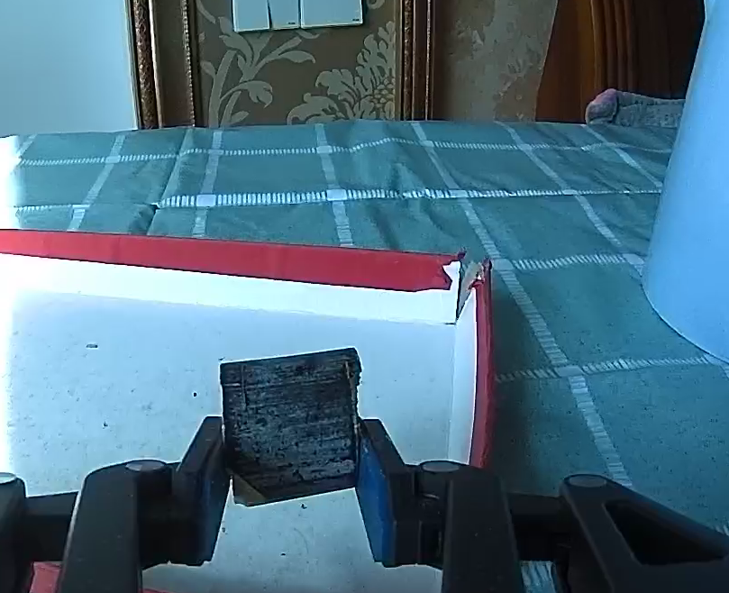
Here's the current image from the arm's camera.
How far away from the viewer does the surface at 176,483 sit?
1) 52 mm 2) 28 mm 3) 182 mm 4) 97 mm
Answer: 4)
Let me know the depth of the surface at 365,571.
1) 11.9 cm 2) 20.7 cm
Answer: 2)
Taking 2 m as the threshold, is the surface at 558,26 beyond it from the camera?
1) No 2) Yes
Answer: 1)
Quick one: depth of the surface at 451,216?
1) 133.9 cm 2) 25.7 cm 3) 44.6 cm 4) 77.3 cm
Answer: 3)
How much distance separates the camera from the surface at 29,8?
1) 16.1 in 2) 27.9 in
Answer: 2)
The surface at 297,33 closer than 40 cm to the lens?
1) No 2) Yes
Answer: 1)
